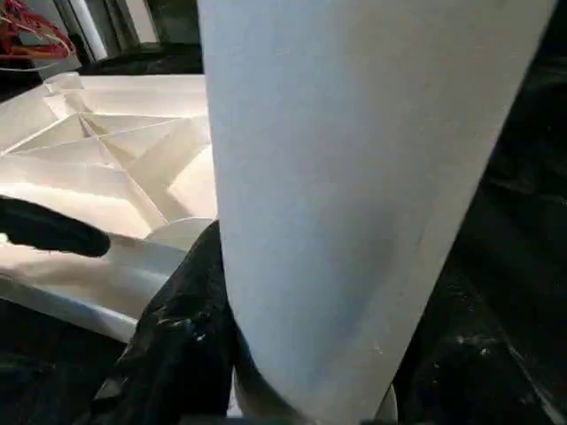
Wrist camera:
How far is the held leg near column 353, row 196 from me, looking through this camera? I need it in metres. Roughly 0.048 m from the viewpoint.
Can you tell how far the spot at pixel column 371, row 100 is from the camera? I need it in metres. Roughly 0.041 m from the viewpoint.
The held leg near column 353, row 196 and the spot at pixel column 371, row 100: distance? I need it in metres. Roughly 0.013 m.
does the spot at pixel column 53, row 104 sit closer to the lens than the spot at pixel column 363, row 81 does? No
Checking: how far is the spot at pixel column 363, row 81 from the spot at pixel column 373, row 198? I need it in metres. About 0.016 m.
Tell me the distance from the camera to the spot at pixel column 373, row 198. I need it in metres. That's 0.048 m.
